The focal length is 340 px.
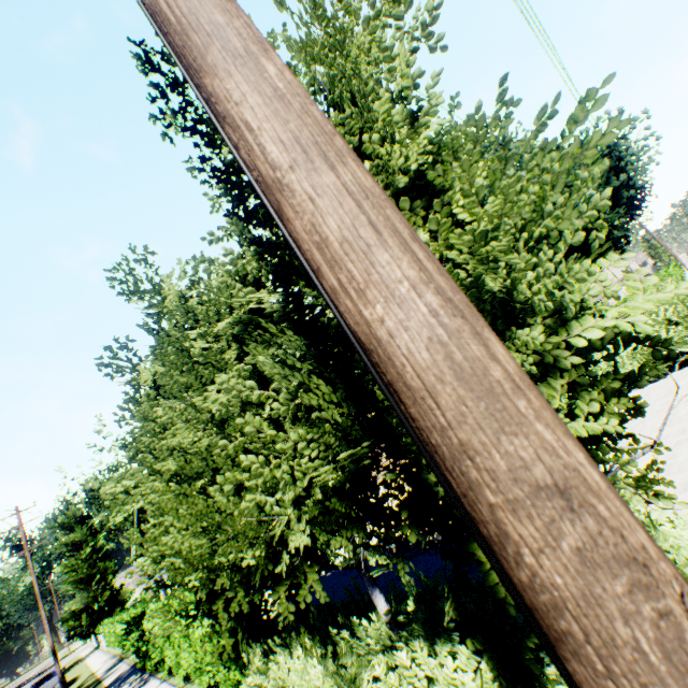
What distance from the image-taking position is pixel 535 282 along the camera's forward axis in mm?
1937

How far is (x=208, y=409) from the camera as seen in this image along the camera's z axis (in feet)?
13.9

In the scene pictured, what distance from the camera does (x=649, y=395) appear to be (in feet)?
35.1

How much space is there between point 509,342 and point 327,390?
3.77 feet

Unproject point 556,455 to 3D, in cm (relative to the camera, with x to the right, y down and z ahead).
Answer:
(30, 16, 48)

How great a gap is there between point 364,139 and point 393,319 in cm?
182

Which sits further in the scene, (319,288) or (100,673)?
(100,673)

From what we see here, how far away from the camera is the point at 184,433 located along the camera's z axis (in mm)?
3891

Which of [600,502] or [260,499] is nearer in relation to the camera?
[600,502]

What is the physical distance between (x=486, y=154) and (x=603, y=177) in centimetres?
1100

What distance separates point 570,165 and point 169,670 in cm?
1753

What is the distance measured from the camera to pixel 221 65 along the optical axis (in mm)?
747

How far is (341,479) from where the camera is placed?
3.02 meters

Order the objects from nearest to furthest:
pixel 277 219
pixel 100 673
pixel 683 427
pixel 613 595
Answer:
pixel 613 595
pixel 277 219
pixel 683 427
pixel 100 673

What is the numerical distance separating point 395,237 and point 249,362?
3.60m

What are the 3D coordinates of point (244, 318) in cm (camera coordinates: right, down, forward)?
(-83, -21, 286)

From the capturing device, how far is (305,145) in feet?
2.16

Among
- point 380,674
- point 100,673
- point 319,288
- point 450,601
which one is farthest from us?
point 100,673

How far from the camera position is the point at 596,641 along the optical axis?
17.1 inches

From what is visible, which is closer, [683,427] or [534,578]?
[534,578]

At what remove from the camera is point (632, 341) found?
210 centimetres

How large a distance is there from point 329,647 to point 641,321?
559cm

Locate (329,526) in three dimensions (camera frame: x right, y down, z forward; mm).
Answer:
(-115, 1441, 2721)
